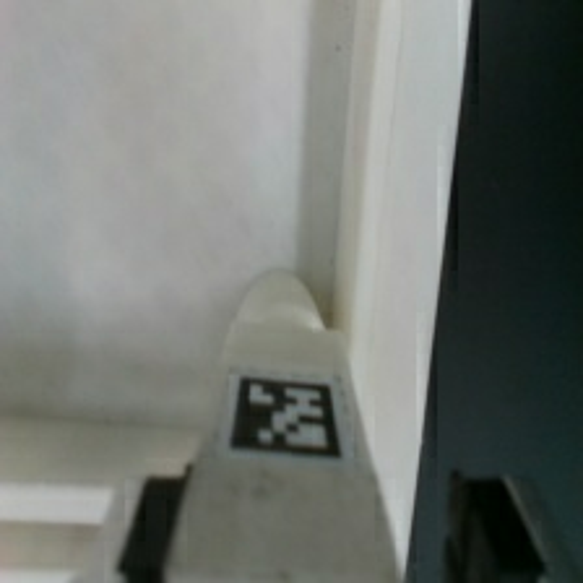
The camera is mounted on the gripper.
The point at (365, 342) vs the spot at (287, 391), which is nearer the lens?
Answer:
The spot at (287, 391).
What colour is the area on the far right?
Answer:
It is a very dark, blackish blue-green.
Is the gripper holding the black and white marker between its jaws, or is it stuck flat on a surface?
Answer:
The marker is stuck flat on a pale surface.
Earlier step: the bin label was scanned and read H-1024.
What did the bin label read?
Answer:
H-1024
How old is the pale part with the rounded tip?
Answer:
Can't tell from the photo.
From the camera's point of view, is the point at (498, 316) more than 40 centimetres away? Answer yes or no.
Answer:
No.
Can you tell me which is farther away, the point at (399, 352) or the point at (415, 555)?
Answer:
The point at (415, 555).
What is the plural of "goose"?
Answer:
Geese
